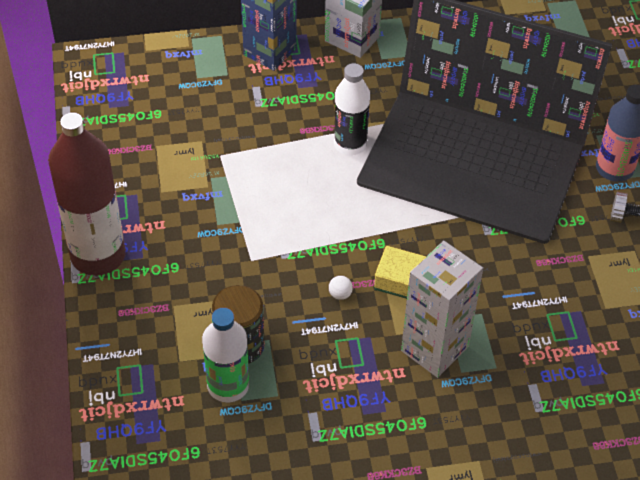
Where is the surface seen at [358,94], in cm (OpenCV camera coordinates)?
(6.2, -23.3, 216.6)

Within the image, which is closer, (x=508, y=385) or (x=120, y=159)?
(x=508, y=385)

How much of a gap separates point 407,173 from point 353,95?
0.17m

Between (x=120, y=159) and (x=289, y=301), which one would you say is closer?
(x=289, y=301)

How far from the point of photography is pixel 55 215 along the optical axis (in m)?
3.26

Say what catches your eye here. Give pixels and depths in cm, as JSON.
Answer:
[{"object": "bottle", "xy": [86, 199], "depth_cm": 196.6}, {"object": "box", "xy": [440, 308], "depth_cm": 187.8}]

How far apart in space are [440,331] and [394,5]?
0.98m

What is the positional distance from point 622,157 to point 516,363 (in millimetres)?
411

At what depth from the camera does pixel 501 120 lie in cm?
230.4

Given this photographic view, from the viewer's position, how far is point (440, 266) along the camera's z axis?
188.2 centimetres

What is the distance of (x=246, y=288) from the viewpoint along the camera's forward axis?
1.97 m

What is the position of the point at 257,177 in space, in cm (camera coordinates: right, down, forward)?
(-10.4, -10.4, 223.9)

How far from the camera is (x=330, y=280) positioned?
6.940 feet

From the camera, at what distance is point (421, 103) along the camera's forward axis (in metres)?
2.33

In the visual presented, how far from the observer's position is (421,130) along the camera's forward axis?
2291 mm

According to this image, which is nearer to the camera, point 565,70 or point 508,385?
point 508,385

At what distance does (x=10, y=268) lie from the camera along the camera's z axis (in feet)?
6.97

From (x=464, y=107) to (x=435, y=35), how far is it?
0.469 feet
